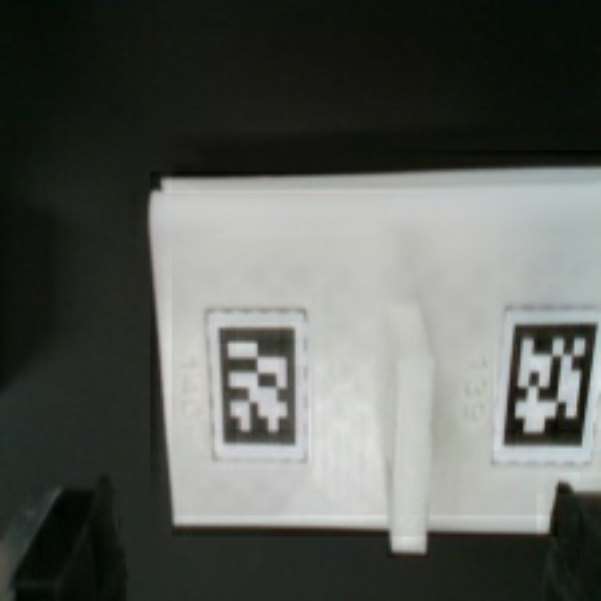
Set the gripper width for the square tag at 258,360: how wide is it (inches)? 1.0 in
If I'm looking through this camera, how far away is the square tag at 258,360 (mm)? 110 mm
